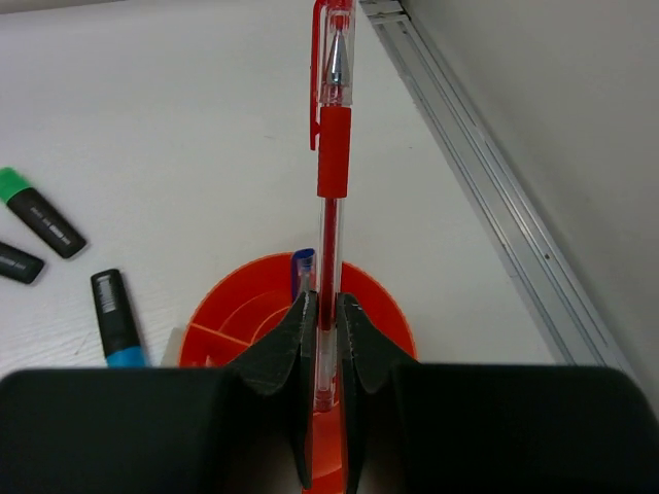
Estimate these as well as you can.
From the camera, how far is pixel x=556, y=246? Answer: The depth is 44.3cm.
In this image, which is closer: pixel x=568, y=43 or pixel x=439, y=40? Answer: Pixel x=568, y=43 is closer to the camera.
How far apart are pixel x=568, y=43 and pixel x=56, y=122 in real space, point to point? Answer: They're about 51.6cm apart.
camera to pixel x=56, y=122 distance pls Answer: 40.2cm or so.
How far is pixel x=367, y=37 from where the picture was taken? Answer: Approximately 50.6cm.
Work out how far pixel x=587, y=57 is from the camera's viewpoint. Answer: Close to 38.2cm.
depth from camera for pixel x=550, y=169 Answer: Roughly 45.8cm from the viewpoint.
